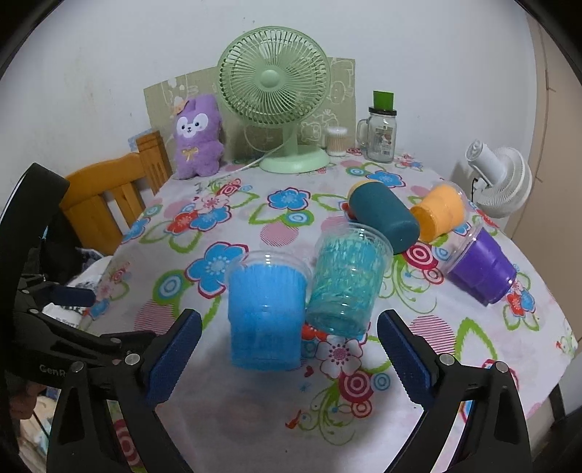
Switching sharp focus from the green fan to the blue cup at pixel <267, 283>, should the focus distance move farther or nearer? nearer
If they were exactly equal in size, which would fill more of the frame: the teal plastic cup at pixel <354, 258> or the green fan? the teal plastic cup
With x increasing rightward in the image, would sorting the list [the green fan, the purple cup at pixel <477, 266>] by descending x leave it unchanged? no
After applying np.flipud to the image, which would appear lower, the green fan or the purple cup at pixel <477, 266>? the green fan
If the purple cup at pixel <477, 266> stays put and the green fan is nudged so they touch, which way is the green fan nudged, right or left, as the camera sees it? right
